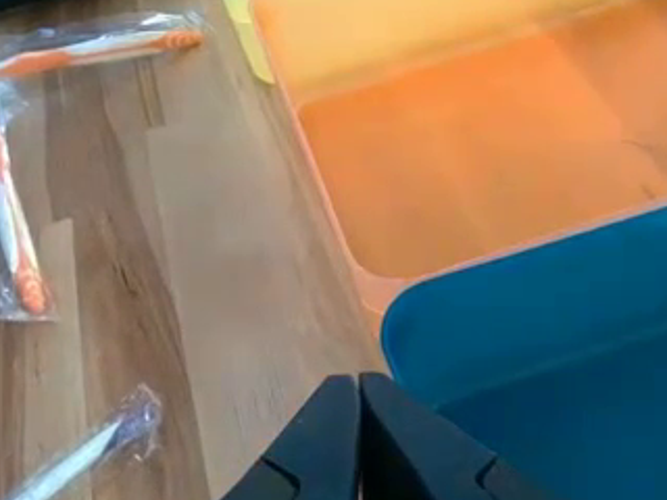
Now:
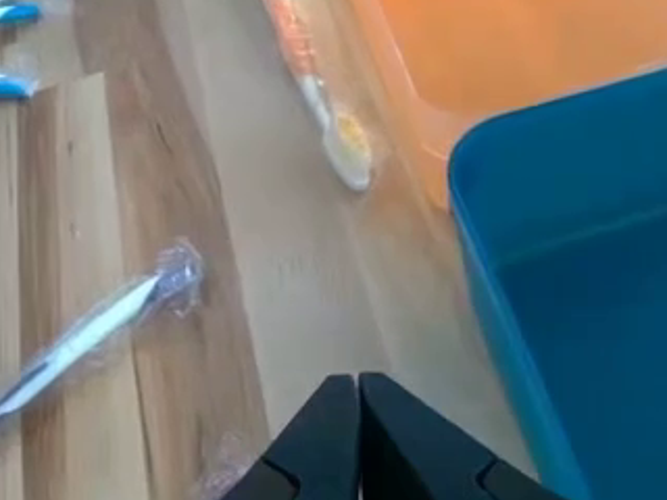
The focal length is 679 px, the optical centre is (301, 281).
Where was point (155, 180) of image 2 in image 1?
[118, 324]
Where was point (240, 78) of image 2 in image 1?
[200, 224]
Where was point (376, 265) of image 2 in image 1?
hidden
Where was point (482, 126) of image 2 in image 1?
[415, 287]
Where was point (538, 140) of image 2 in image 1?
[464, 300]
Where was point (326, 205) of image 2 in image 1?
[279, 348]
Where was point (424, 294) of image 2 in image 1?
hidden
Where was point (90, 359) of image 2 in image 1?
out of view
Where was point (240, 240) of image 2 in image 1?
[198, 383]
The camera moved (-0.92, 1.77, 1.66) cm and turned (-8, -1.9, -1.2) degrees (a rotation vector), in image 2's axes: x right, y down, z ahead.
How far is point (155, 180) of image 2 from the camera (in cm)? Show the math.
Same point in image 1: (118, 324)
Lens distortion: small
Corrected for the turn = (118, 324) rotated by (8, 1.9, 1.2) degrees = (142, 225)
Parallax in y = 225 - 180 = 45 px
Pixels from centre = 225 - 281 = -56 px
Depth = (focal length × move down - pixels from centre × move ahead) / parallax = (679 × 1.77 - (-56) × 1.66) / 45 = (1201.83 - (-92.96)) / 45 = 1294.79 / 45 = 28.8 cm
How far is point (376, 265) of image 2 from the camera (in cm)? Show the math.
Same point in image 1: hidden, so can't triangulate
Estimated depth ≈ 24.4 cm
